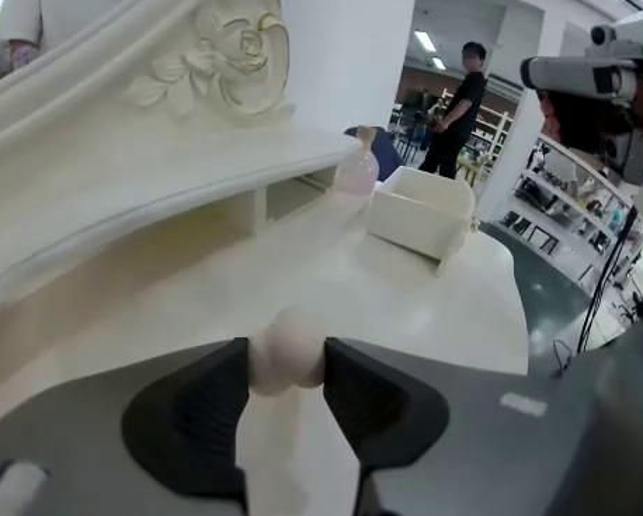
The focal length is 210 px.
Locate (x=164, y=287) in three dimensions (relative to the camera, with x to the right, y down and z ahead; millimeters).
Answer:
(-135, 28, 153)

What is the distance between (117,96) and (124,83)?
0.51 inches

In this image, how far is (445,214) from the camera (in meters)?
0.21

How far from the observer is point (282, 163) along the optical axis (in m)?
0.17

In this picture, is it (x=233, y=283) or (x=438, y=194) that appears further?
(x=438, y=194)

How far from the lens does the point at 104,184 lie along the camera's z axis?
0.343 ft

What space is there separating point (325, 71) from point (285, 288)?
1.426 feet

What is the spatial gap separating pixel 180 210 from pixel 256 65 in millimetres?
201

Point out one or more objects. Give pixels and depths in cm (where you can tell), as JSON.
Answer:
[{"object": "small pale round makeup sponge", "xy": [287, 343]}, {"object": "open white drawer", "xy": [420, 221], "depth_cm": 23.2}]

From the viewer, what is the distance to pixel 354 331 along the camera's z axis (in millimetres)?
168

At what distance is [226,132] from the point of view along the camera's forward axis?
0.22 m

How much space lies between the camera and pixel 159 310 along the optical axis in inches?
5.45

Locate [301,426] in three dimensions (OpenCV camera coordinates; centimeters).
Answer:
(-0.8, 10.2, 11.0)

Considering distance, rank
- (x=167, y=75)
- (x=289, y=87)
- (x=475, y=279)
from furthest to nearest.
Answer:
(x=289, y=87) → (x=475, y=279) → (x=167, y=75)

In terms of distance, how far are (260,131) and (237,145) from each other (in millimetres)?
76

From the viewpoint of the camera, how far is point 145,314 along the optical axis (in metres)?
0.13

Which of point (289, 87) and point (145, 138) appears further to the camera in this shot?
point (289, 87)

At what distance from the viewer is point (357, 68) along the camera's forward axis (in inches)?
16.49
